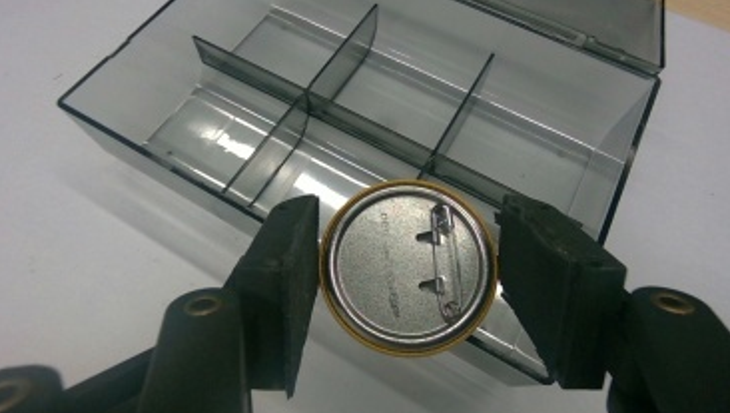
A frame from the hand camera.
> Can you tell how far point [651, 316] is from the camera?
Looks like 6.1 centimeters.
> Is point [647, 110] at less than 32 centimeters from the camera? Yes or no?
yes
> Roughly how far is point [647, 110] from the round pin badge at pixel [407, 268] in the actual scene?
I get 11.9 centimeters.
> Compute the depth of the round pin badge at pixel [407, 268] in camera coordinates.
That's 9.5 centimeters.
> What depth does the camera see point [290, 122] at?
About 18.2 centimeters.
